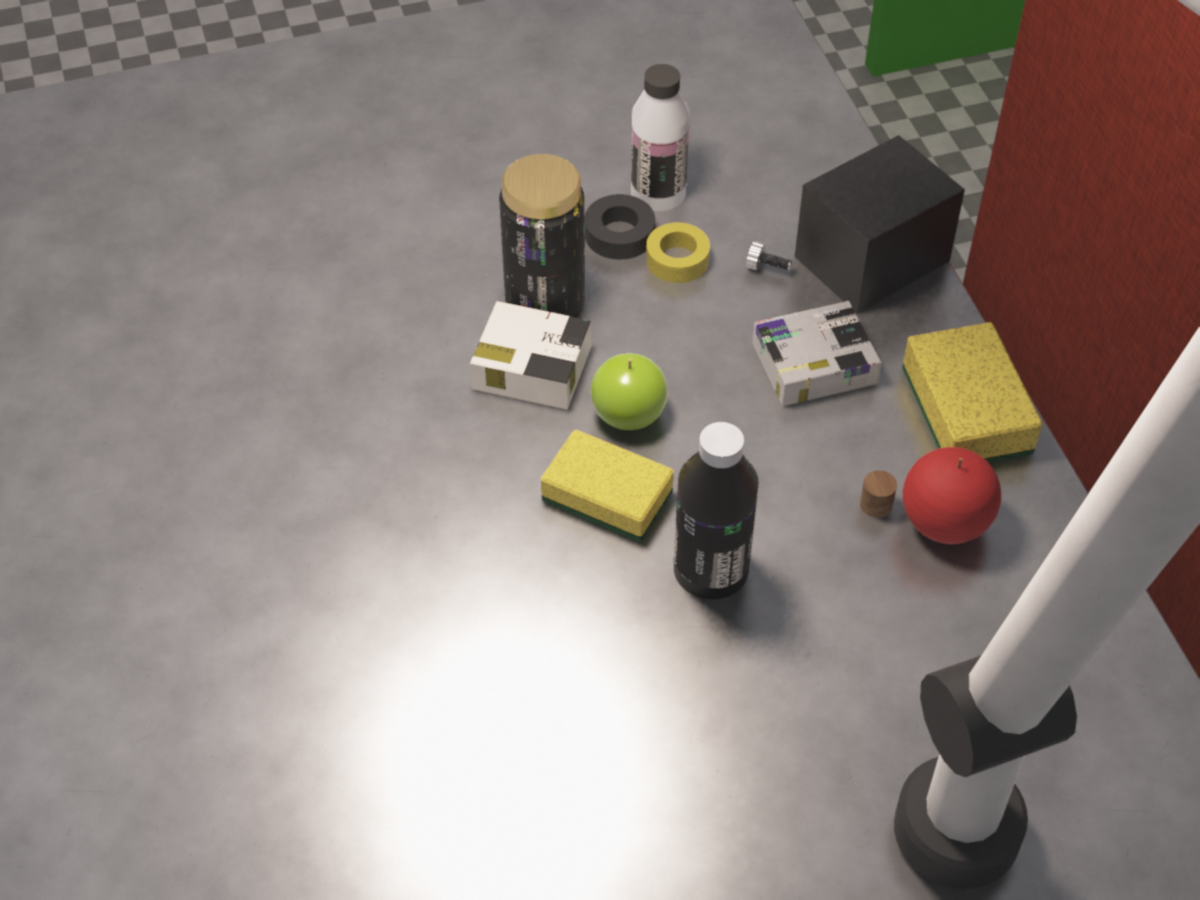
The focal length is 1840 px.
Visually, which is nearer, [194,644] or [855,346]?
[194,644]

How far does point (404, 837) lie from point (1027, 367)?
1.269 m

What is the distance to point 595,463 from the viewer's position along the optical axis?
1405 mm

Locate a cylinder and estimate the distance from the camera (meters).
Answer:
[878,493], 1.390 meters

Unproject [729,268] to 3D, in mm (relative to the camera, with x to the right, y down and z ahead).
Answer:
(111, -156, 1575)

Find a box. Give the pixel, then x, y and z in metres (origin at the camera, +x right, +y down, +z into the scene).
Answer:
[531,355], at (-0.055, -0.076, 1.468)

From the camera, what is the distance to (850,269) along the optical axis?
1.517 meters

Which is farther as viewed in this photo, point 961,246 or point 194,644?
point 961,246

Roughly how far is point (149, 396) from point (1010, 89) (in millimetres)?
1123

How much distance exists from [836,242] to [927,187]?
0.287 feet

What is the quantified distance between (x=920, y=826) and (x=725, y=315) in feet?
1.648

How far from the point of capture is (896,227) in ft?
4.878

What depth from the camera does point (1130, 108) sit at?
187.6cm

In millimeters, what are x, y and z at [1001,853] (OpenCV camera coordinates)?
(261, 263, 1195)

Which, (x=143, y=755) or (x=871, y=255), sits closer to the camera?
(x=143, y=755)

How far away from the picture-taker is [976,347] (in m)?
1.468

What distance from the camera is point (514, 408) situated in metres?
1.477

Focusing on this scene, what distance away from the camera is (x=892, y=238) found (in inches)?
58.84

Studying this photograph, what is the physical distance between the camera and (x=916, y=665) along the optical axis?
132.6 cm
